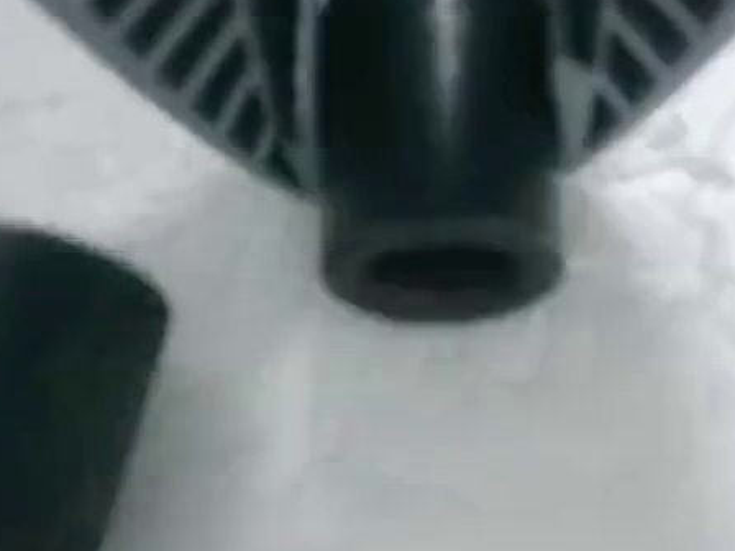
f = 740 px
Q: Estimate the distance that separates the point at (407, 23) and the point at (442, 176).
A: 0.019 m
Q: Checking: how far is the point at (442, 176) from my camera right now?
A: 0.088 m
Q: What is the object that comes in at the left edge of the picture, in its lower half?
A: A dark, round-cornered shape, possibly a gripper finger
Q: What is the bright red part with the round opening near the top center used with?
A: That part is black, not red.
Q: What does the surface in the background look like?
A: It is a pale, whitish-grey surface with some faint, uneven markings.
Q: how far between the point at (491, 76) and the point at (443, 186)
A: 0.015 m
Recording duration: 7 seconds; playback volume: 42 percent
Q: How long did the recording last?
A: The recording lasted 7 seconds.
